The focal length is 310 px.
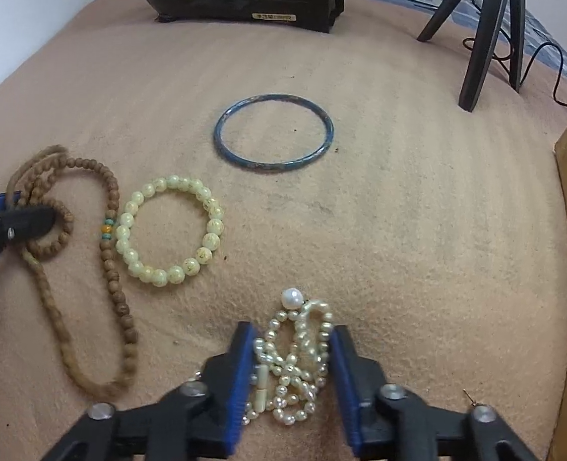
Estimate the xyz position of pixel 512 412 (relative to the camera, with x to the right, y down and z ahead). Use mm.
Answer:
(105, 80, 93)

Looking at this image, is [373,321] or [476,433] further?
[373,321]

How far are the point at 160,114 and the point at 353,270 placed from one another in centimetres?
16.5

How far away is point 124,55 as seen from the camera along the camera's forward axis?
257 mm

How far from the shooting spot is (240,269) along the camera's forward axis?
5.24 inches

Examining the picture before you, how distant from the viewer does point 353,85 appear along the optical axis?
8.24 inches

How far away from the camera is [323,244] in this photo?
0.457 ft

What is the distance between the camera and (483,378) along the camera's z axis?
104 millimetres

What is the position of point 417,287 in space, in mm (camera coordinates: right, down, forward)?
(60, 25, 128)

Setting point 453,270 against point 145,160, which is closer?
point 453,270

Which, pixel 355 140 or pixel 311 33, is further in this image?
pixel 311 33

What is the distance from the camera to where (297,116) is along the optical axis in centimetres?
18.7

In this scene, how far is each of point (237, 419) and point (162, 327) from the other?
6.5cm

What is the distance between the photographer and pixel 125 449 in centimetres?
5.3

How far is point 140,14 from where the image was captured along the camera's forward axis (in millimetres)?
329

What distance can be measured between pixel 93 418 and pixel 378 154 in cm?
17.8

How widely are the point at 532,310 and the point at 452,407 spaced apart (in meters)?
0.07
